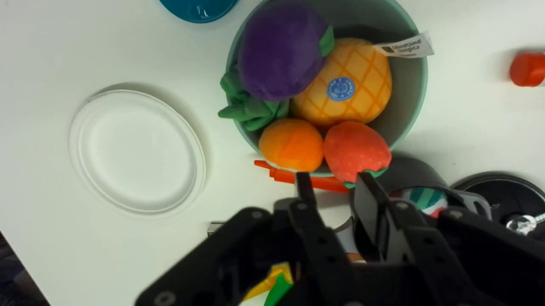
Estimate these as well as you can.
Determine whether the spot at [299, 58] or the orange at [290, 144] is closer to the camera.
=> the spot at [299, 58]
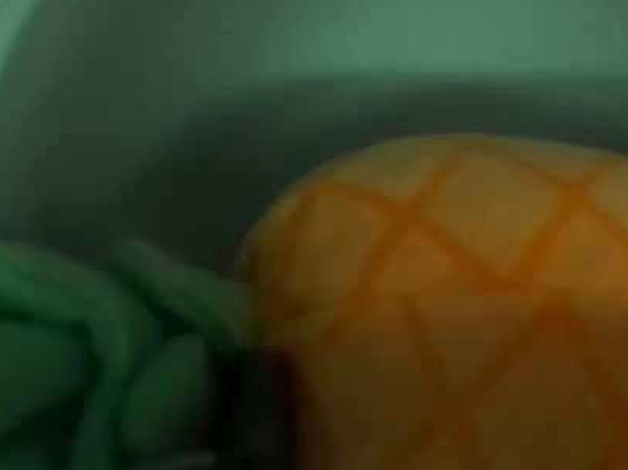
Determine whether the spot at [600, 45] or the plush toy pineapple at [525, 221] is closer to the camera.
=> the plush toy pineapple at [525, 221]
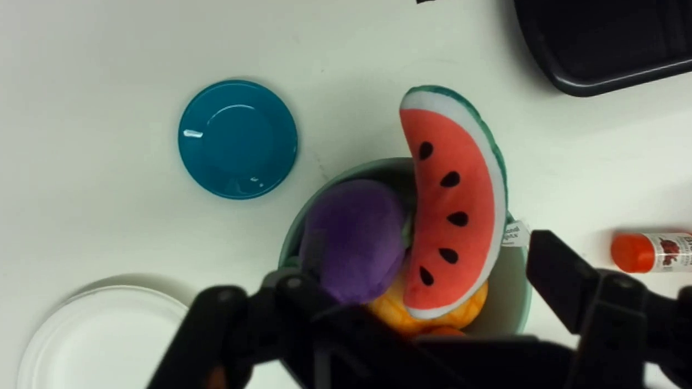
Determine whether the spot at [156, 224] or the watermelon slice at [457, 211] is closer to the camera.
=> the watermelon slice at [457, 211]
